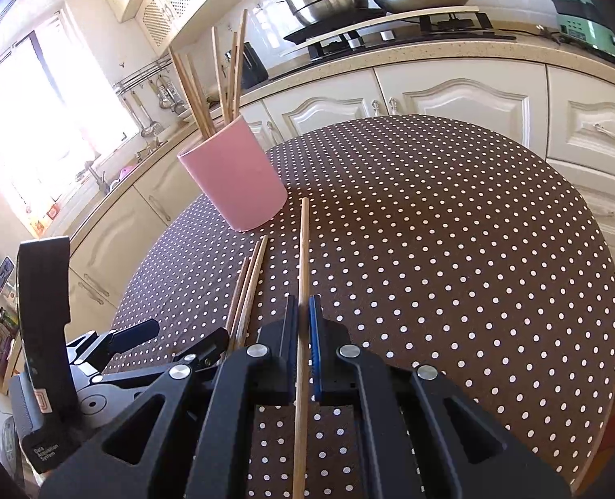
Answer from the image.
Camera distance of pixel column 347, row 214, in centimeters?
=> Roughly 21.7 centimeters.
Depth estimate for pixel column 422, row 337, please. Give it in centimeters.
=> Pixel column 422, row 337 sits about 12.3 centimeters away.
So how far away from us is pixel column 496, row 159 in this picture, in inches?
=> Roughly 7.1 inches from the viewpoint.
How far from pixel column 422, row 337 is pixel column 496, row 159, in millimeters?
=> Estimated: 193 millimeters.
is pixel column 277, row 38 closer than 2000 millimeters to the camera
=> Yes
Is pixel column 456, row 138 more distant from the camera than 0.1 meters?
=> Yes
